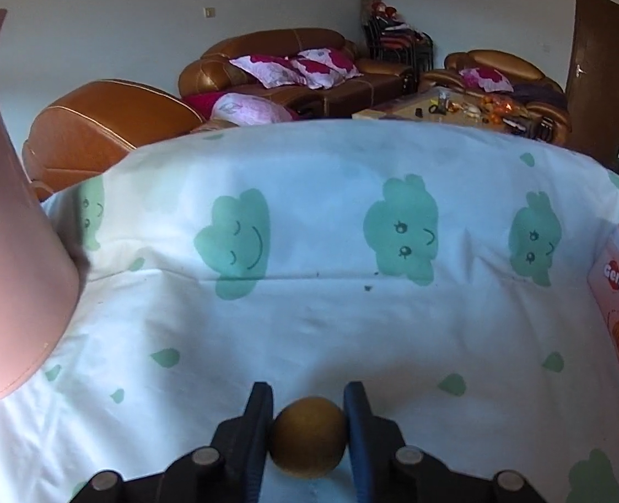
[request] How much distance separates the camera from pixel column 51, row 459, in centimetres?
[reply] 9.7 centimetres
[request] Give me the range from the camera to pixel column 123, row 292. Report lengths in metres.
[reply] 0.174 metres
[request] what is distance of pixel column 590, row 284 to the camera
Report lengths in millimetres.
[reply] 175 millimetres
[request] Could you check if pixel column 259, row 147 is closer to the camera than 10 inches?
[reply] yes
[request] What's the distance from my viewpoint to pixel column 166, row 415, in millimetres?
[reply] 119 millimetres
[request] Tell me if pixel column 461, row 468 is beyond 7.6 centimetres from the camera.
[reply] yes
